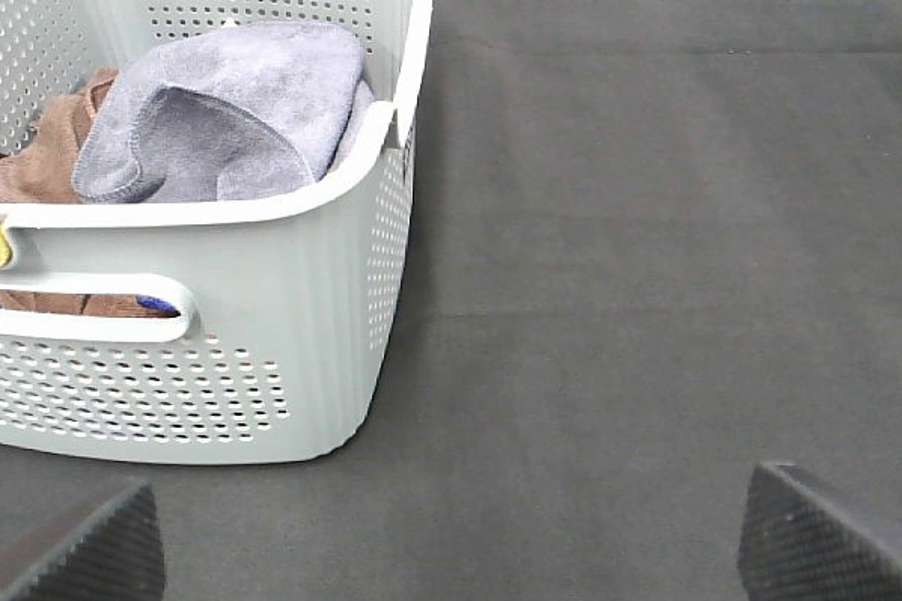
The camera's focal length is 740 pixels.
Operator: Determine, in the wrist camera frame, whether the TCP must shift up or down to point straight at the towel at (234, 115).
Robot: Up.
Operator: Left or right of the gripper: the towel at (234, 115)?
Robot: Left.
Operator: Camera view: the grey perforated basket at (271, 332) left or right of the gripper?
Robot: Left.
Operator: Suppose you drive the end effector forward by 9 in. Would you still come up short of the towel at (234, 115)?
Robot: Yes.
